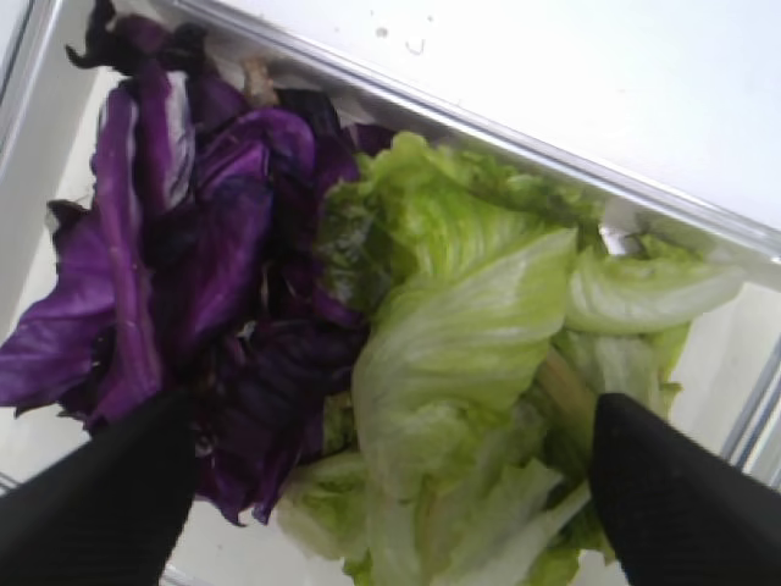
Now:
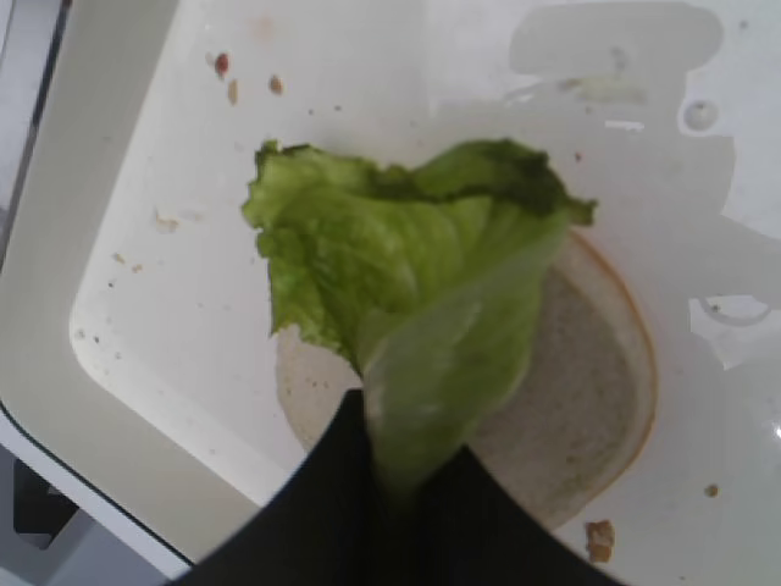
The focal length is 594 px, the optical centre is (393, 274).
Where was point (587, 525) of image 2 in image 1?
out of view
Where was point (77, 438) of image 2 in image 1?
out of view
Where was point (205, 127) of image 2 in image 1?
out of view
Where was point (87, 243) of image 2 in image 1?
out of view
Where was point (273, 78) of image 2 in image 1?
out of view
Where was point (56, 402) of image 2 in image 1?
out of view
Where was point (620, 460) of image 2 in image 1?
out of view
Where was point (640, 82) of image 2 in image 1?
out of view
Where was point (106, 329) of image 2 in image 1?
out of view
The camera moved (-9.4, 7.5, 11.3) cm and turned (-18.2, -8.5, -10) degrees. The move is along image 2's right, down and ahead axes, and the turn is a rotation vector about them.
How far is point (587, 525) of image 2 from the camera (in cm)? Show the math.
Same point in image 1: out of view, so can't triangulate
Depth by eye ≈ 16.3 cm
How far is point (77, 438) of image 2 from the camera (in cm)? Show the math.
Same point in image 1: out of view, so can't triangulate
Depth by eye ≈ 19.3 cm
